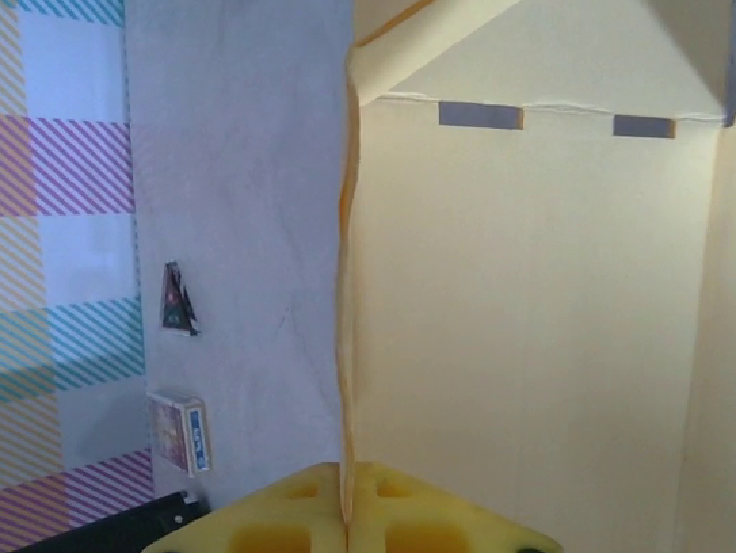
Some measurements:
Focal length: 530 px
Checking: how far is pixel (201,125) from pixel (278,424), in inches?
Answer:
Around 8.5 inches
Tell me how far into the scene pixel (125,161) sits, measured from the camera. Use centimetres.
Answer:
Around 52.1 centimetres
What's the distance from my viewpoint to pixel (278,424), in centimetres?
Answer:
Around 34.0 centimetres
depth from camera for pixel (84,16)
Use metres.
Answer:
Around 0.479 metres
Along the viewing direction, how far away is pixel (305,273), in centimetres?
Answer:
Around 30.0 centimetres
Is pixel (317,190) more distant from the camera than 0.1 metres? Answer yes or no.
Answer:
Yes
